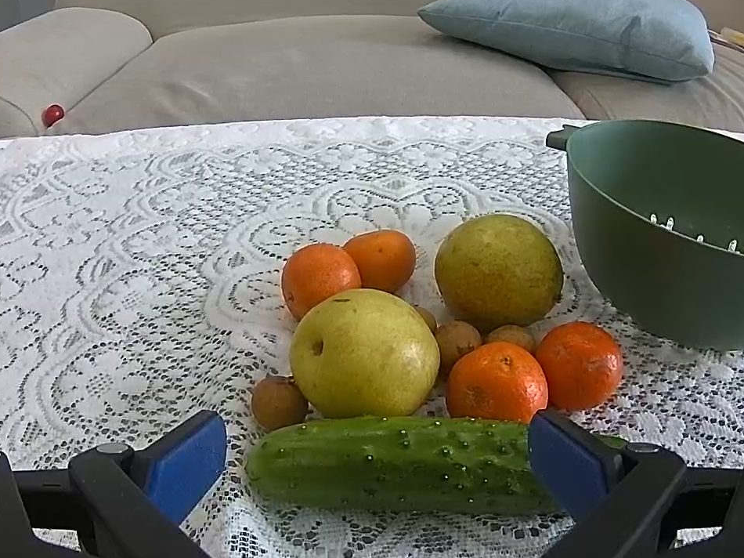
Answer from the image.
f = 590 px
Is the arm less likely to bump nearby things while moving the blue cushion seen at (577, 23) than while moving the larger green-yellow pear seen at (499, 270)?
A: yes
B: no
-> B
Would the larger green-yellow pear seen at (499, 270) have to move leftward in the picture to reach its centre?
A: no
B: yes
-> B
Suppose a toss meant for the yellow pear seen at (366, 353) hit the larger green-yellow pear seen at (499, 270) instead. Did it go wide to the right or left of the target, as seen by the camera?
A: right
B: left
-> A
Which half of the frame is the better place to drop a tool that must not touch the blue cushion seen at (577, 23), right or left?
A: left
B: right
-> A
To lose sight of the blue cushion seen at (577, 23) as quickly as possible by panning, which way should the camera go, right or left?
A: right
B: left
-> B
